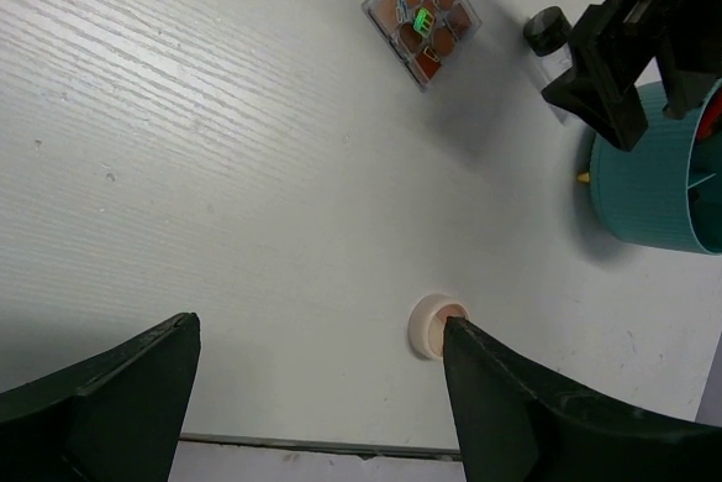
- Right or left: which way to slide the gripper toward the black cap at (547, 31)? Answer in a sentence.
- The lateral correction needed for the black cap at (547, 31) is to the right.
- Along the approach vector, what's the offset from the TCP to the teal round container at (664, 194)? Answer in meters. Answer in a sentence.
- The fingertips would come level with the teal round container at (664, 194) after a forward move of 0.200 m.
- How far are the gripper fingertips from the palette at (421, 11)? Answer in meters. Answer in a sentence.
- From the end effector fingertips to the palette at (421, 11) it is 0.261 m.
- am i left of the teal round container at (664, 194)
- Yes
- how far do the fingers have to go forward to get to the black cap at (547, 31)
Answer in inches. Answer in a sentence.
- The approach-axis offset between the TCP and the black cap at (547, 31) is 11.0 in.
